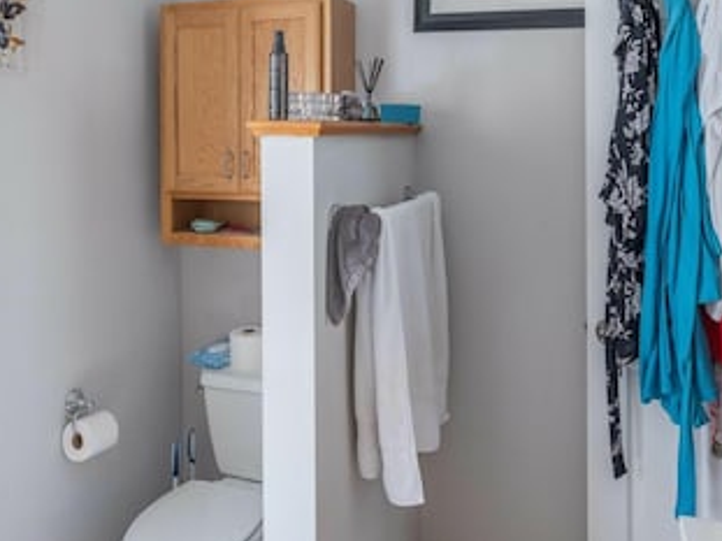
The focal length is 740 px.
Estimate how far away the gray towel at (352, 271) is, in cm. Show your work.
Opposite edges: (356, 205), (341, 323)
True size ≈ 26.2 cm
Apparent size = √((356 - 341)² + (323 - 205)²) = 119 px
Distance = focal length × true size / apparent size = 740 × 26.2 / 119 = 162.9 cm
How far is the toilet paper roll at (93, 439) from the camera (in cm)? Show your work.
Opposite edges: (62, 447), (119, 426)
True size ≈ 17.2 cm
Apparent size = √((119 - 62)² + (447 - 426)²) = 61 px
Distance = focal length × true size / apparent size = 740 × 17.2 / 61 = 208.7 cm
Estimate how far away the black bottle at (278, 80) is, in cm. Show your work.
Opposite edges: (278, 29), (278, 120)
True size ≈ 21.9 cm
Apparent size = 120 - 29 = 91 px
Distance = focal length × true size / apparent size = 740 × 21.9 / 91 = 178.1 cm
